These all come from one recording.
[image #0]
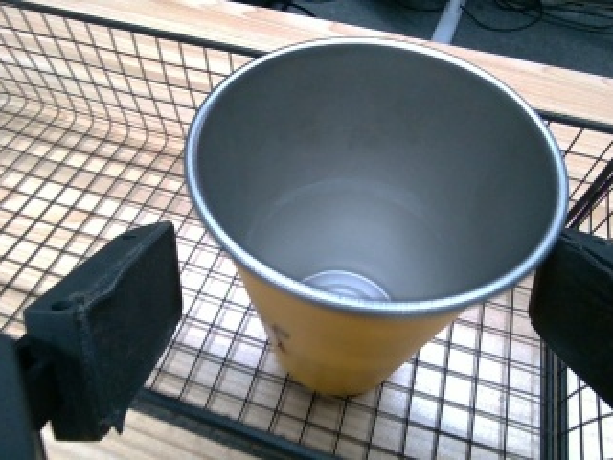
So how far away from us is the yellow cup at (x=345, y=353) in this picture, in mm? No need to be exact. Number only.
101
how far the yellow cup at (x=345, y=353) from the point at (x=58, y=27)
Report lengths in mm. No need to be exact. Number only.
369
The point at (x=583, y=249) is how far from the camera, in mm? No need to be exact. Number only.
73
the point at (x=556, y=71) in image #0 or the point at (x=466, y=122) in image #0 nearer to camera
point at (x=466, y=122) in image #0
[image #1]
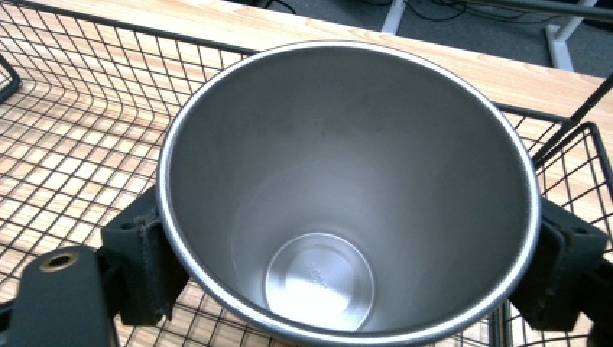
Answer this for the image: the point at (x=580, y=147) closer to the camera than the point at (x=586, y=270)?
No
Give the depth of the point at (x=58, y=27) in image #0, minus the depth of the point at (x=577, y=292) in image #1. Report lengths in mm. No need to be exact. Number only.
271
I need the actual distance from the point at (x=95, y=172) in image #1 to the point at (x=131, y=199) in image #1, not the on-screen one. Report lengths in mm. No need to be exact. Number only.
35
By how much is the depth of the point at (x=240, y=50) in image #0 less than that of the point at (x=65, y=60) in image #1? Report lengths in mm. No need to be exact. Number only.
76
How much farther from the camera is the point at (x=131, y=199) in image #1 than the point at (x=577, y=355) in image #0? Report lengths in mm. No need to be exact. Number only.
119
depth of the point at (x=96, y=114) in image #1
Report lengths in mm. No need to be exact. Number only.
233
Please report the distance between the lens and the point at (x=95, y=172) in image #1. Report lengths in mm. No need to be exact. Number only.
203
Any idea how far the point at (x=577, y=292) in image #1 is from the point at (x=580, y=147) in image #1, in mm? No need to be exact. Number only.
226
